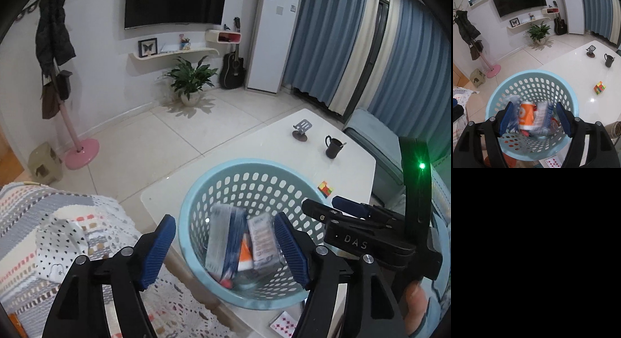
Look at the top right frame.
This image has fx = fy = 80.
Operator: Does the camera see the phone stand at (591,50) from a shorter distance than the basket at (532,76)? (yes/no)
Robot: no
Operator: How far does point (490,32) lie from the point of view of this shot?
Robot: 1096 mm
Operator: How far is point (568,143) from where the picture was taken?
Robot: 291 mm
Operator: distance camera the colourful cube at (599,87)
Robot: 366 mm
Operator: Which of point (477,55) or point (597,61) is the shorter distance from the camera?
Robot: point (597,61)
